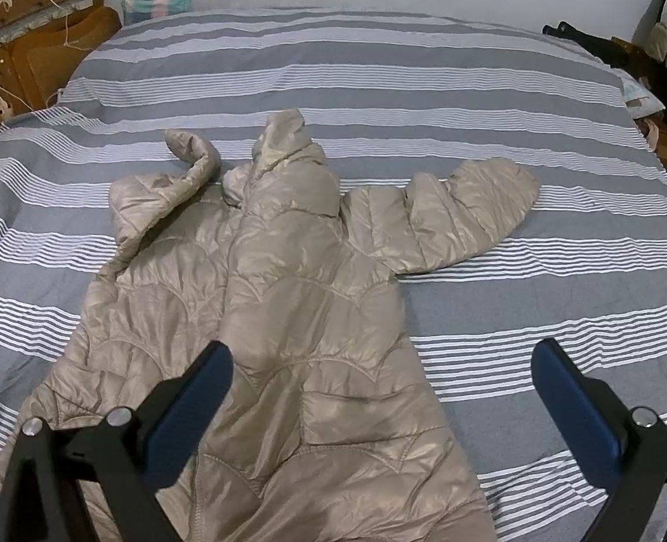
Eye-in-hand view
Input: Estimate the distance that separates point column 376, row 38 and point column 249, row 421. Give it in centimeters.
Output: It's about 107.5 centimeters.
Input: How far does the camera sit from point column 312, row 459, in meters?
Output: Approximately 0.267 meters.
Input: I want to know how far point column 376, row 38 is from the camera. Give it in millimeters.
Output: Maybe 933 millimeters.
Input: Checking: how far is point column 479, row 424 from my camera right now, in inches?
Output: About 12.3 inches from the camera.
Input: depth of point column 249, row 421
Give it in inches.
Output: It's 11.3 inches away.
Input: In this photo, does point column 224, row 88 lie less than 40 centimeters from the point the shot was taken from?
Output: no
